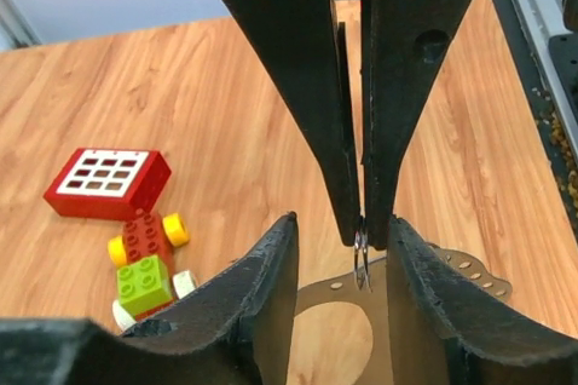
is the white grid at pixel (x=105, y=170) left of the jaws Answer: yes
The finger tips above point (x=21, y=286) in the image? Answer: yes
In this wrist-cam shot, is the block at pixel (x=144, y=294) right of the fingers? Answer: no
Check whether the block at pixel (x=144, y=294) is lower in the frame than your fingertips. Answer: yes
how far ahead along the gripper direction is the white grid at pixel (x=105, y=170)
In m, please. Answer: 0.223
